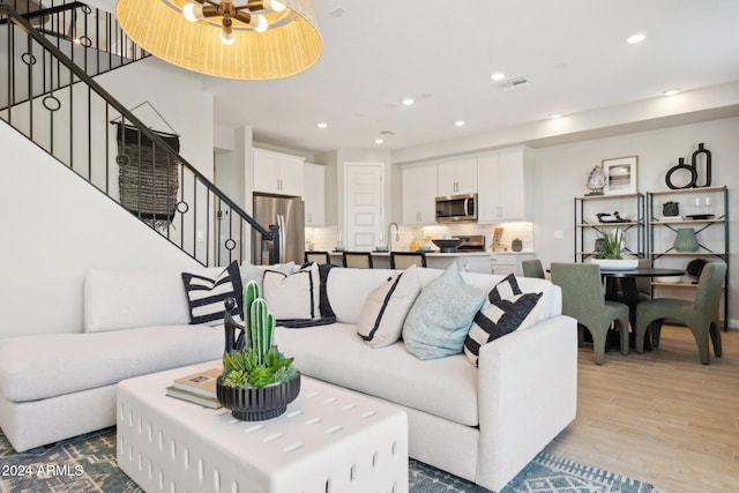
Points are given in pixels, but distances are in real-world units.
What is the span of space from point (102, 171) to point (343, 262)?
9.38 feet

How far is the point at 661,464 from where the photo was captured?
6.64ft

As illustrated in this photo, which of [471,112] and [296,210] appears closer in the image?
[471,112]

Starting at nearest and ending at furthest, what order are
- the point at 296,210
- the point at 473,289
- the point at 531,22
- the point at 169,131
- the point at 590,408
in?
the point at 473,289 → the point at 590,408 → the point at 531,22 → the point at 169,131 → the point at 296,210

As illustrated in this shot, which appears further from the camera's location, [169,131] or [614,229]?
[614,229]

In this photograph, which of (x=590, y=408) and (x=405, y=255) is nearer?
(x=590, y=408)

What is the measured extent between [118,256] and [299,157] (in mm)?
4622

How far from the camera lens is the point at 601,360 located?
12.1 feet

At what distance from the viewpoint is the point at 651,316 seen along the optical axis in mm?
4004

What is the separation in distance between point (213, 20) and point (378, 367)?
5.78 feet

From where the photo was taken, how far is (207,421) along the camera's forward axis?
1.45 metres

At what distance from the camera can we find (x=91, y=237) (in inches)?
124

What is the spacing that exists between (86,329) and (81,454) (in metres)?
0.98

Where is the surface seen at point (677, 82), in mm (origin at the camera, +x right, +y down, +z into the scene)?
(3383, -1803, 4777)

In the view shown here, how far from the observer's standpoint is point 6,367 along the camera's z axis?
6.63 feet

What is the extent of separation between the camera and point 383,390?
6.79ft

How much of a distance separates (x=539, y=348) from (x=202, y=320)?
7.44 feet

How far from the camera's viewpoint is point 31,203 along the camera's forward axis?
2879mm

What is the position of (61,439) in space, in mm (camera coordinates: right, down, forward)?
(-1506, 944, 2127)

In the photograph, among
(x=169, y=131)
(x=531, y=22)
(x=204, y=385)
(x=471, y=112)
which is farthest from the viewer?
(x=471, y=112)

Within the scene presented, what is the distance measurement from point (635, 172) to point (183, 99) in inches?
236

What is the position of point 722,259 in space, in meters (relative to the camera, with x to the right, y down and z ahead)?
(4.42, 0.16, 5.44)

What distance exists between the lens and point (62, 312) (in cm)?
297
